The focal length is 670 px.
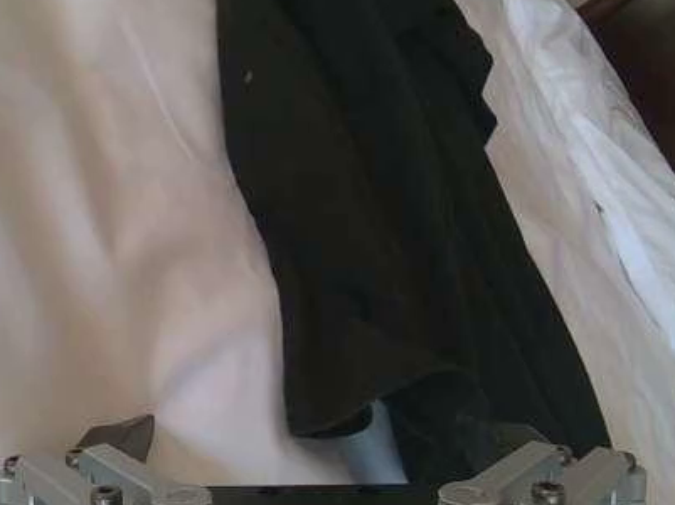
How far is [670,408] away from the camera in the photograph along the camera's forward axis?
796mm

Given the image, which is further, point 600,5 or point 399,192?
point 600,5

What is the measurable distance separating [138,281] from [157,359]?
1.09 inches

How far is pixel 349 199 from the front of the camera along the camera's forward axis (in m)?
0.301

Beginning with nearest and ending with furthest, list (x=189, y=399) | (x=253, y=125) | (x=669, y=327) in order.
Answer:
1. (x=189, y=399)
2. (x=253, y=125)
3. (x=669, y=327)

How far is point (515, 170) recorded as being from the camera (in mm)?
798

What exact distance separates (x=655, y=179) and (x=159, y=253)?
104.2cm

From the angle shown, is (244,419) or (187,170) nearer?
(244,419)

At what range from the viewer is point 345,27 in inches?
16.25

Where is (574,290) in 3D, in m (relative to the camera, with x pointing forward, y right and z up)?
(0.707, 0.242, -0.040)

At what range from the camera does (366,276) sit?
27.8 cm

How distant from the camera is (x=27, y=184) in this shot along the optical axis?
0.202m

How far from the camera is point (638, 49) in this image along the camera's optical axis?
2207 millimetres

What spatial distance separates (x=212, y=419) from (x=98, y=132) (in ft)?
0.370

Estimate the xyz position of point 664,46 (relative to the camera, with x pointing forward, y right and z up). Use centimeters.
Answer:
(215.2, 99.1, 62.9)

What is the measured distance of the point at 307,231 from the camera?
28.4cm

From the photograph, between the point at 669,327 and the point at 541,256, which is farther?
the point at 669,327

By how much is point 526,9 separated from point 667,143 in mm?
977

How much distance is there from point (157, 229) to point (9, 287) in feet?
0.221

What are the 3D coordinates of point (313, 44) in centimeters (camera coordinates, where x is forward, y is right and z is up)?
(40.8, -1.5, 12.6)

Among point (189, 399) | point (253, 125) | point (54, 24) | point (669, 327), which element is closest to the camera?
point (189, 399)

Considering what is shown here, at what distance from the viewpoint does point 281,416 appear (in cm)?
24.8

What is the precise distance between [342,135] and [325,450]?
166 millimetres
